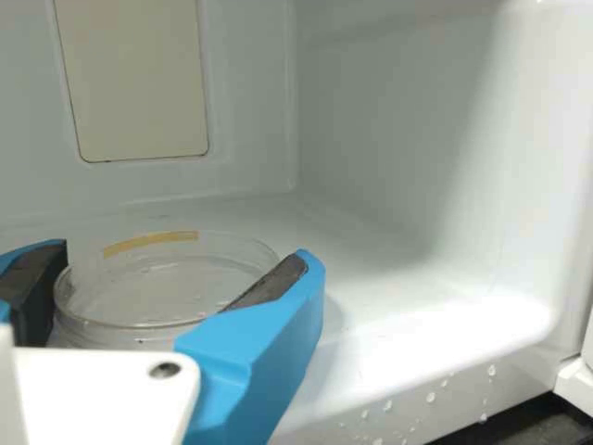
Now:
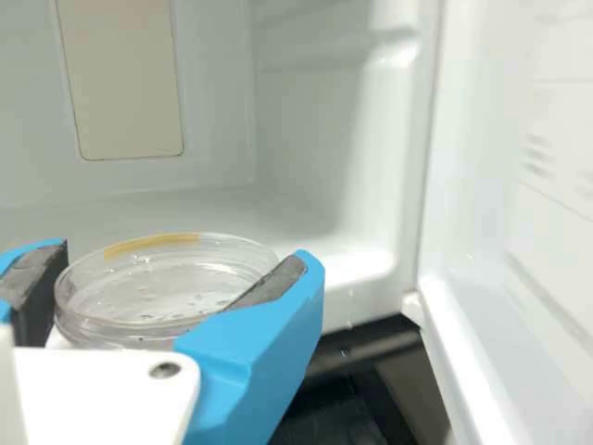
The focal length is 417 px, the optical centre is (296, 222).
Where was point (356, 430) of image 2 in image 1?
out of view
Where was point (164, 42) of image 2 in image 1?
out of view
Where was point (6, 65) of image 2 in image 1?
out of view
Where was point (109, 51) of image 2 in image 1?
out of view
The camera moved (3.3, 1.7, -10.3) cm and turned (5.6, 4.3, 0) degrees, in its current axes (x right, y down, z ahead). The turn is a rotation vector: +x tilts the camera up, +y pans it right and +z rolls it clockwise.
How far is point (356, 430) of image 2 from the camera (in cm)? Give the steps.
Match in image 1: out of view, so can't triangulate
Depth ≈ 25.8 cm
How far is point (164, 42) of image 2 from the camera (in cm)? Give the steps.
Match in image 1: out of view, so can't triangulate
Depth ≈ 40.6 cm
